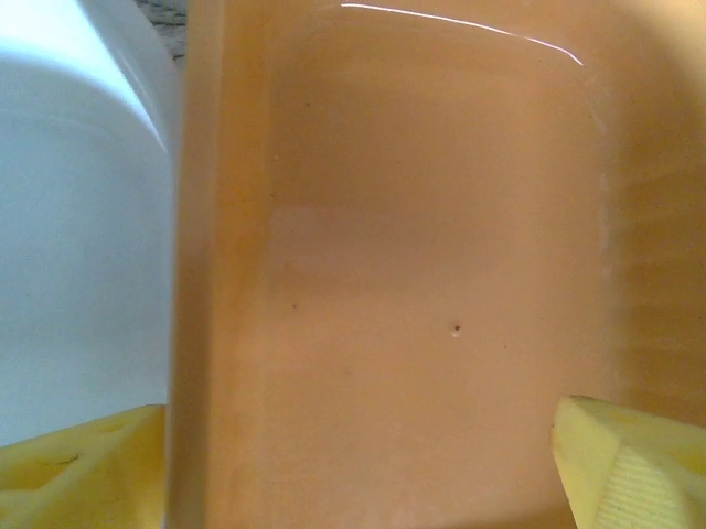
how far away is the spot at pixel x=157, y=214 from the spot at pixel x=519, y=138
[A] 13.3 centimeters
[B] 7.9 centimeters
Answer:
[A] 13.3 centimeters
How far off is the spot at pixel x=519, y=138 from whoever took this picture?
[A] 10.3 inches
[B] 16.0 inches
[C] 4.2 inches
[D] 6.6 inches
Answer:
[D] 6.6 inches
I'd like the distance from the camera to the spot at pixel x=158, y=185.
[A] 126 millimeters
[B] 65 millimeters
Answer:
[A] 126 millimeters
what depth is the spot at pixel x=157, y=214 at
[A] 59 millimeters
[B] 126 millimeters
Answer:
[B] 126 millimeters
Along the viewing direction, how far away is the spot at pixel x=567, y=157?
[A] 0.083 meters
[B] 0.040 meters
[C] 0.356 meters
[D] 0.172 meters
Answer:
[D] 0.172 meters
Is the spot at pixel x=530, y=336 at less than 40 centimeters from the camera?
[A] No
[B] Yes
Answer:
[B] Yes
